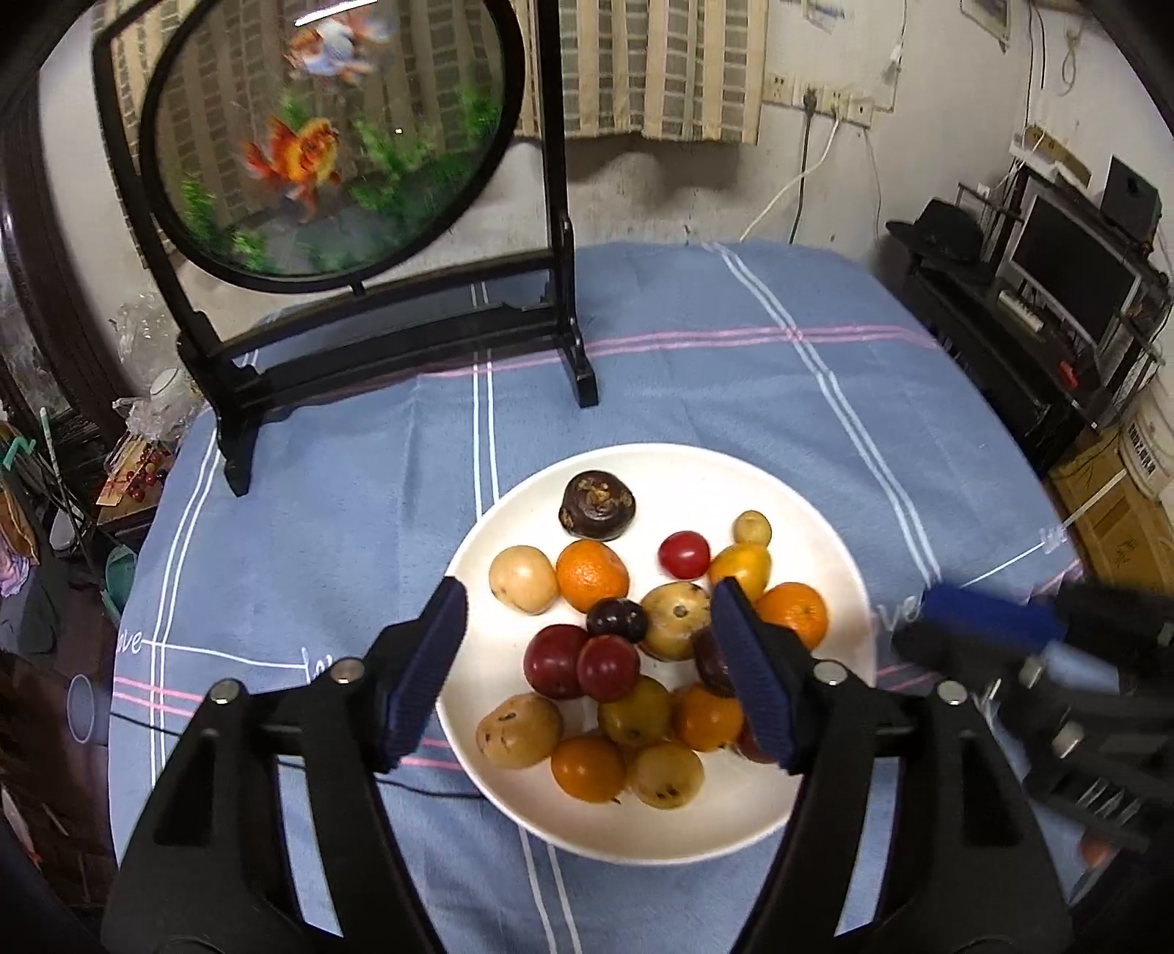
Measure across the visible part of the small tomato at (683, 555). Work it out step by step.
Real size ≈ 3.2 cm
Edges: (657, 555), (710, 555)
Size in the image = 710 - 657 = 53 px
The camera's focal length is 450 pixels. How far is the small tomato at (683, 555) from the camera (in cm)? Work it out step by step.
Depth = focal length × real size / size in the image = 450 × 3.2 / 53 = 27.2 cm
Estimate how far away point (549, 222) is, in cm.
31.8
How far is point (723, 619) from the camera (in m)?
0.110
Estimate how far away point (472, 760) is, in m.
0.186
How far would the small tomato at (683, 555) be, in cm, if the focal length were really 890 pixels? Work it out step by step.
Depth = focal length × real size / size in the image = 890 × 3.2 / 53 = 53.7 cm
